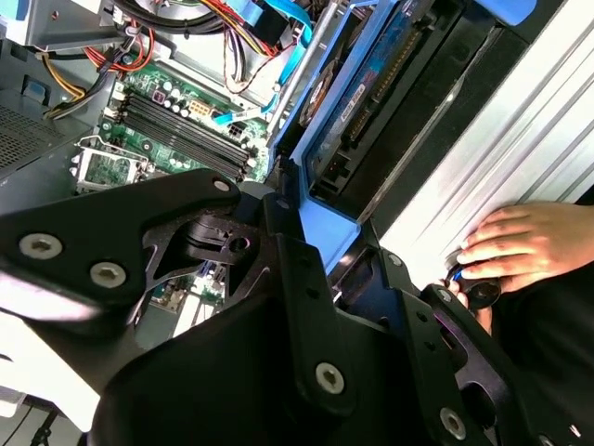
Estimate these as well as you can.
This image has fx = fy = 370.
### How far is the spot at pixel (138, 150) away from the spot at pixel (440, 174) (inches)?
13.2

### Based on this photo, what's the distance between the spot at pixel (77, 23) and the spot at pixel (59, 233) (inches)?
10.1

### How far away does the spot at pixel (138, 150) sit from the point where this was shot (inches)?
15.3

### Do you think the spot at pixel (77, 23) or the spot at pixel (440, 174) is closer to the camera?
spot at pixel (77, 23)

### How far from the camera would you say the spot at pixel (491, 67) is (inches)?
8.0

